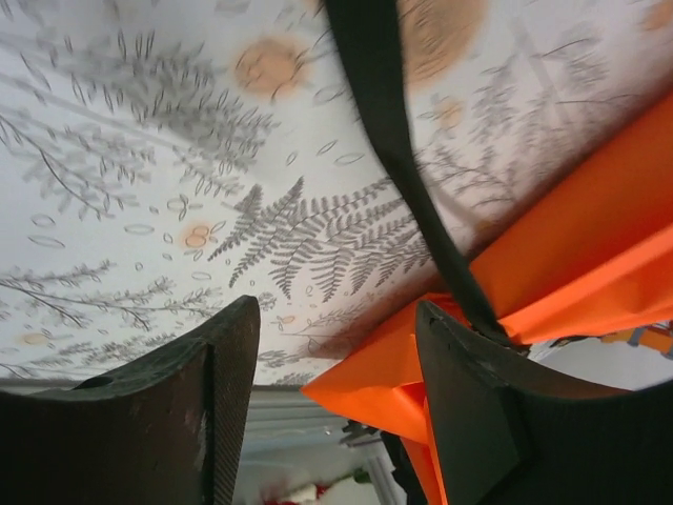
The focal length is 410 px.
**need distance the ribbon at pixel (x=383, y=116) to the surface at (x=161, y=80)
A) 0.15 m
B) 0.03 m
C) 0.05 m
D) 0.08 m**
D)

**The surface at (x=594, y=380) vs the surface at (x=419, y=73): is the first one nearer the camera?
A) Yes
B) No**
B)

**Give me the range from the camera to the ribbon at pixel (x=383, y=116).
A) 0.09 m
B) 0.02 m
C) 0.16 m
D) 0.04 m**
C)

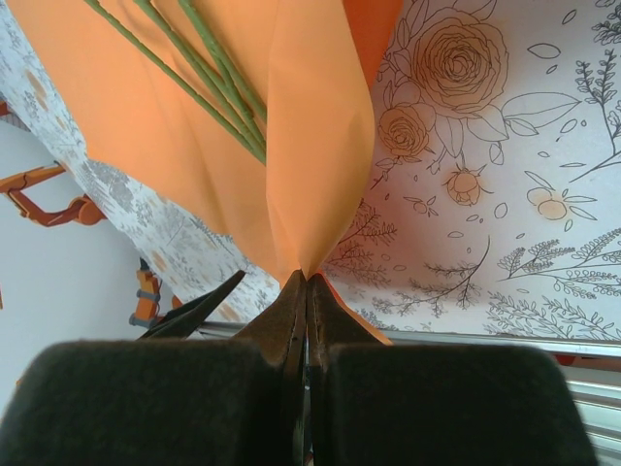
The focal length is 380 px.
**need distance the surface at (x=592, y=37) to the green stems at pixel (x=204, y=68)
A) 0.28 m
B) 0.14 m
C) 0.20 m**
C)

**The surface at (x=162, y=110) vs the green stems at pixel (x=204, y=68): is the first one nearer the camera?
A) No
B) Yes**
A)

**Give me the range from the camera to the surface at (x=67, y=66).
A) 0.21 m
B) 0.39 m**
B)

